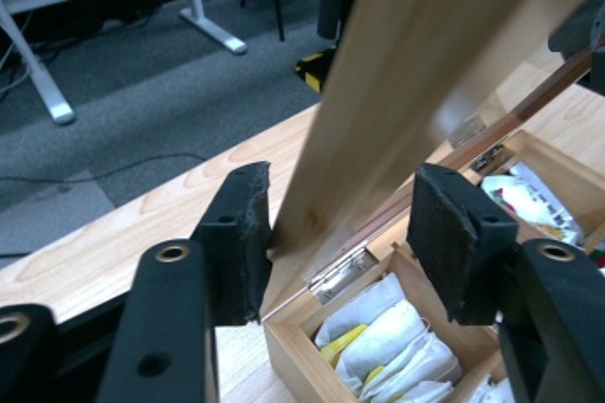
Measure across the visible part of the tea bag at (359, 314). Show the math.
Actual size ≈ 1.6 cm
Endpoints: (350, 302), (367, 325)
Size in the image = √((367 − 350)² + (325 − 302)²) = 29 px
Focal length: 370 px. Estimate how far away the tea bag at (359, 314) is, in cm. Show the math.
Depth = focal length × actual size / size in the image = 370 × 1.6 / 29 = 20.4 cm
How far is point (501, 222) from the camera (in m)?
0.077
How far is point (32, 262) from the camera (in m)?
0.264
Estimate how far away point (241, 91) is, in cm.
150.7
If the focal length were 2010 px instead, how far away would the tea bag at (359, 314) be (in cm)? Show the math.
Depth = focal length × actual size / size in the image = 2010 × 1.6 / 29 = 110.9 cm
